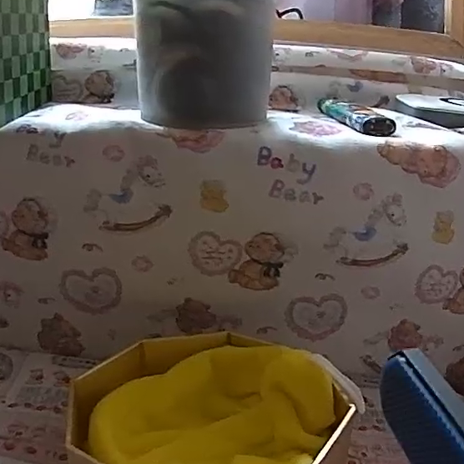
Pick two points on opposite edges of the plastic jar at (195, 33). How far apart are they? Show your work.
Real size ≈ 7.7 cm
Endpoints: (136, 35), (272, 32)
Size in the image = sqrt((272 - 136)^2 + (35 - 32)^2) = 136 px
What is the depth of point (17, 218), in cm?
28.5
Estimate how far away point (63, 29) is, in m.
0.399
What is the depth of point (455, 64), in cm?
35.0
